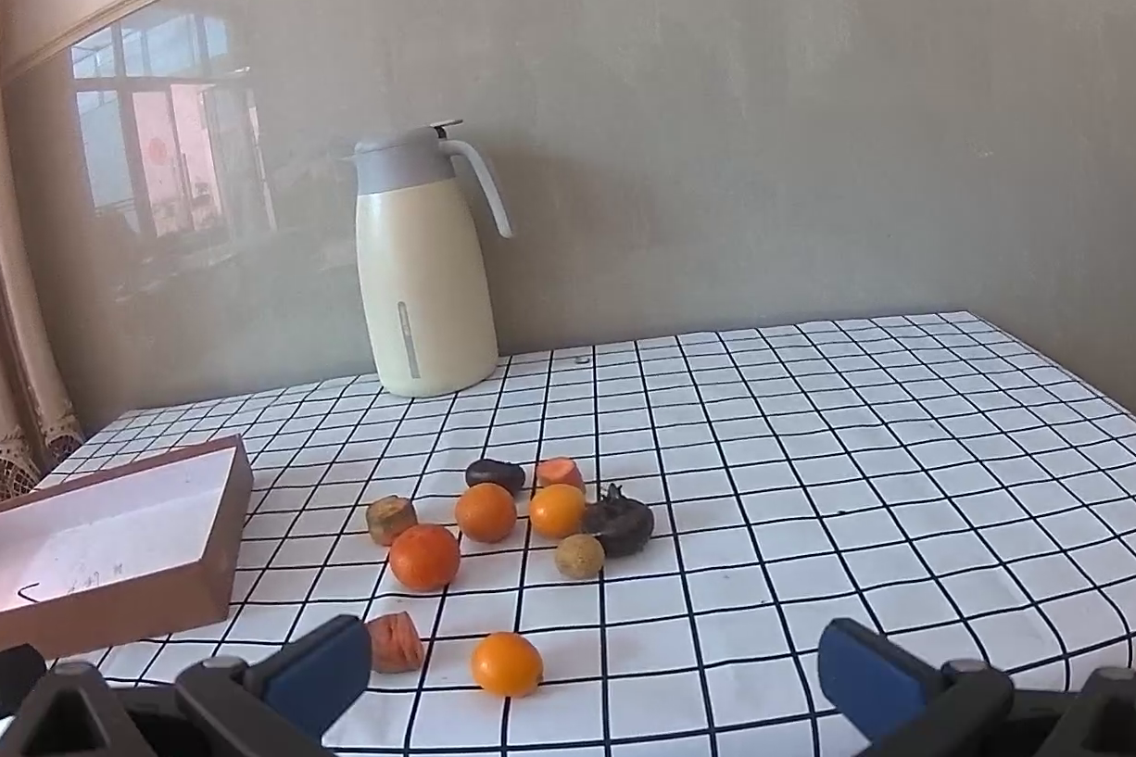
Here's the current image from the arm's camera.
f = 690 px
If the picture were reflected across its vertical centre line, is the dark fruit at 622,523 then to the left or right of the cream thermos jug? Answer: Left
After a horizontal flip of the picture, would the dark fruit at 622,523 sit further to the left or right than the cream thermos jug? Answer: Left
